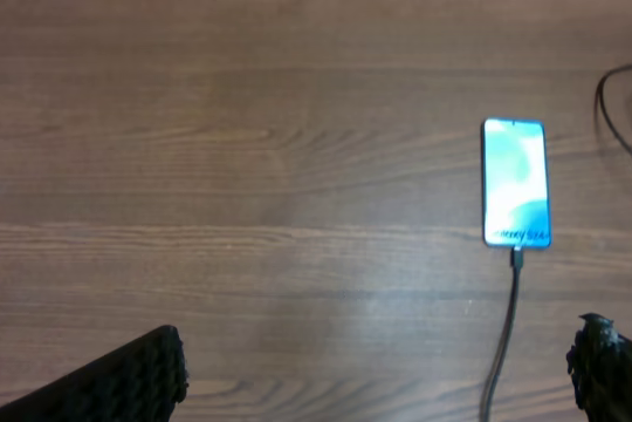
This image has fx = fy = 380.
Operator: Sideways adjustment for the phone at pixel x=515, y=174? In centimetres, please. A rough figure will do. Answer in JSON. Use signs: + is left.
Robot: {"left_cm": -18}
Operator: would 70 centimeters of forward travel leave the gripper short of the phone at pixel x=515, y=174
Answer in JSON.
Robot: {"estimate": false}
